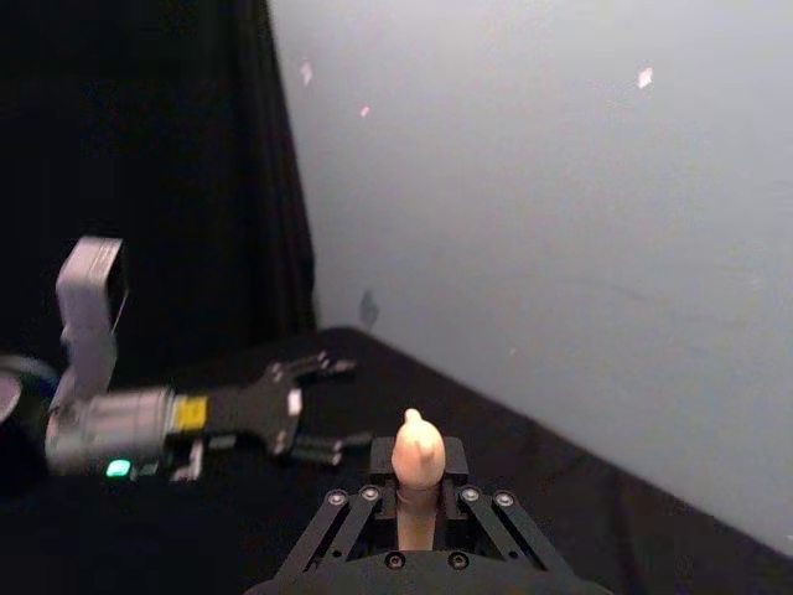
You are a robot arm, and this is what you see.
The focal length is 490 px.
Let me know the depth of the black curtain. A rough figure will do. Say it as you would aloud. Eight hundred fifty-eight millimetres
